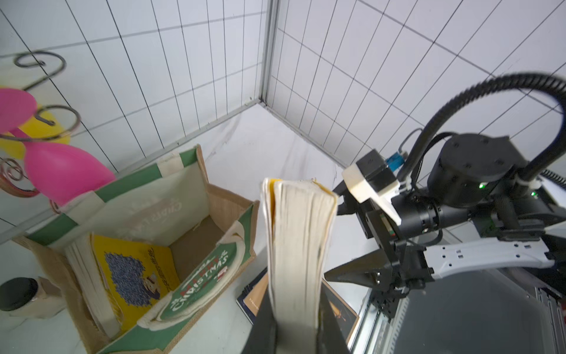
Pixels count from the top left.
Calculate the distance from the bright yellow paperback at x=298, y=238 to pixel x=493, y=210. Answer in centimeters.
29.6 cm
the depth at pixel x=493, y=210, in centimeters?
24.0 cm
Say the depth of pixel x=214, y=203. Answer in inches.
15.6 in
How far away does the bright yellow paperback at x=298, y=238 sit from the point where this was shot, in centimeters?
6.6 cm
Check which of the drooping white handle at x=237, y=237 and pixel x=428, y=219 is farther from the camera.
the drooping white handle at x=237, y=237
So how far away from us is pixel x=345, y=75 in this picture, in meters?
0.636 m
